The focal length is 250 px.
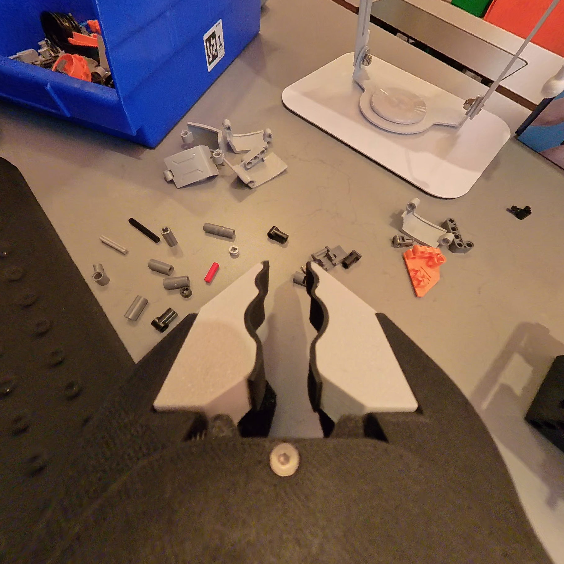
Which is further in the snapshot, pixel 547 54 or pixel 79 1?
pixel 547 54

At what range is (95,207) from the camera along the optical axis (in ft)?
0.686

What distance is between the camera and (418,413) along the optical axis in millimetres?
61

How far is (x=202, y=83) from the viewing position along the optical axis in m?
0.272

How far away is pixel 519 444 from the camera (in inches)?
5.69

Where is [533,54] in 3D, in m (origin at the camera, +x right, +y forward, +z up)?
(0.374, 0.370, 0.338)

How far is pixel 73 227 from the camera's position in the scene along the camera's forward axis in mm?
199

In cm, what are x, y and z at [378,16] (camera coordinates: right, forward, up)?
(15.1, 39.7, 41.5)

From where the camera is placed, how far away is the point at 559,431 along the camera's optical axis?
13.5 cm

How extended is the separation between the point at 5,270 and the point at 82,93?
5.49 inches

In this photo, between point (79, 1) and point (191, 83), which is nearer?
point (191, 83)

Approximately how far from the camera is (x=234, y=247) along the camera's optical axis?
0.194 metres

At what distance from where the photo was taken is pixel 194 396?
0.065 meters

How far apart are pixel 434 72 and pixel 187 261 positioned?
40.3cm

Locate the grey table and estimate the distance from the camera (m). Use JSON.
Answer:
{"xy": [344, 190], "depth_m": 0.232}

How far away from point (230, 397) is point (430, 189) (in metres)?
0.254

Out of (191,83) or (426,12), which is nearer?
(191,83)

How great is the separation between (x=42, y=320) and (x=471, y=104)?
1.339 ft
